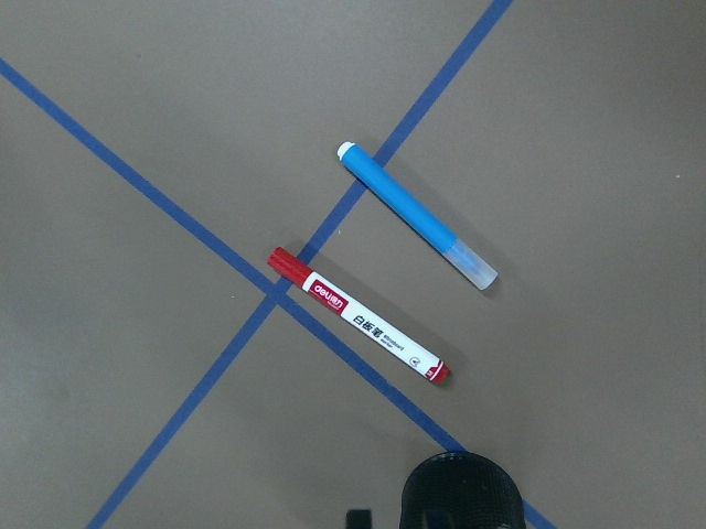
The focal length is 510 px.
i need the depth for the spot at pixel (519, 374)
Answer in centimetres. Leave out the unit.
34.1
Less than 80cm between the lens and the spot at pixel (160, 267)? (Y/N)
Y
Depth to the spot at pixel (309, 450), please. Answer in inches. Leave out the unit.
14.7
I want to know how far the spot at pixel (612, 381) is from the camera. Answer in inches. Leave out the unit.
13.0
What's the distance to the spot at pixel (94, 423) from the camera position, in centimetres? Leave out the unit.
40.5
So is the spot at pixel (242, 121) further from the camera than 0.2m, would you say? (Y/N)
Y
